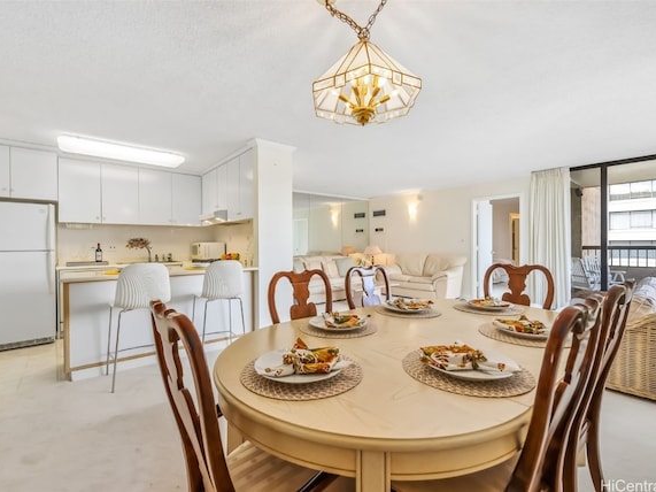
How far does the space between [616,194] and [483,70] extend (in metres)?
4.17

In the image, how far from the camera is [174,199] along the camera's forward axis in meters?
4.80

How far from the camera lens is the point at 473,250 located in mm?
6204

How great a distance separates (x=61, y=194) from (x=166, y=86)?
2726 millimetres

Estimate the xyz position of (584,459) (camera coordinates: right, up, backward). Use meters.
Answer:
(1.14, -0.95, -1.44)

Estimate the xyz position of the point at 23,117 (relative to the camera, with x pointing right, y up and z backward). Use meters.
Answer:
(-2.66, 1.12, -2.83)

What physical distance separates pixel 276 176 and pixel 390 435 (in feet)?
10.4

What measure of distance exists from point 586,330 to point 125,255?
5.45 m

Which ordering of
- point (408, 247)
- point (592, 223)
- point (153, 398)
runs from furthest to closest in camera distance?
point (408, 247) > point (592, 223) > point (153, 398)

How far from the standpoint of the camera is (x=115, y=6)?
5.03 ft

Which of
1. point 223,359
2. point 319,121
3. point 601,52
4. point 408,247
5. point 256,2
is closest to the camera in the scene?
point 223,359

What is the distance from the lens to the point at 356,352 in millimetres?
1169

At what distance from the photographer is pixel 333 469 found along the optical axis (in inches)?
27.5

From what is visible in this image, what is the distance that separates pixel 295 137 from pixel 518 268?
2377 millimetres

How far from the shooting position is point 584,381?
0.80 metres

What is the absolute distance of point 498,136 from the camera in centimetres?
343

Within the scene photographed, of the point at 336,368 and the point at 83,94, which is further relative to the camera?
the point at 83,94

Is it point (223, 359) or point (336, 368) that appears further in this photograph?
point (223, 359)

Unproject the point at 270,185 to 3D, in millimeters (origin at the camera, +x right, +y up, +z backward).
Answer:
(-615, 645, -3476)

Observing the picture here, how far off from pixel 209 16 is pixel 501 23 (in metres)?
1.47

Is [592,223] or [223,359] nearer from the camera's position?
[223,359]

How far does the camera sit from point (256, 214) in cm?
339

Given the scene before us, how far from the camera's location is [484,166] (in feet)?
15.6
